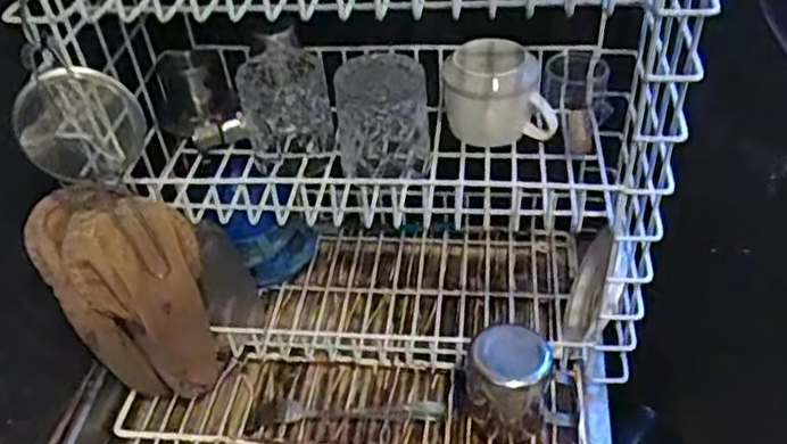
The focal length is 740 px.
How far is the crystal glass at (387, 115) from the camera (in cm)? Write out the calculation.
Endpoints: (381, 53), (381, 177)
True size: about 10.9 cm
Apparent size = 177 - 53 = 124 px
Distance = focal length * true size / apparent size = 740 * 10.9 / 124 = 65.0 cm
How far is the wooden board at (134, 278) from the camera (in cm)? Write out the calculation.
Endpoints: (72, 185), (202, 395)
True size: about 22.0 cm
Apparent size = sqrt((202 - 72)^2 + (395 - 185)^2) = 247 px
Distance = focal length * true size / apparent size = 740 * 22.0 / 247 = 65.9 cm
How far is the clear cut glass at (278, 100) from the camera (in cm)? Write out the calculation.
Endpoints: (265, 33), (293, 174)
True size: about 13.2 cm
Apparent size = sqrt((293 - 265)^2 + (174 - 33)^2) = 144 px
Distance = focal length * true size / apparent size = 740 * 13.2 / 144 = 67.8 cm
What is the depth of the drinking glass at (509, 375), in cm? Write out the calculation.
Endpoints: (511, 323), (511, 440)
True size: about 10.7 cm
Apparent size = 440 - 323 = 117 px
Distance = focal length * true size / apparent size = 740 * 10.7 / 117 = 67.7 cm
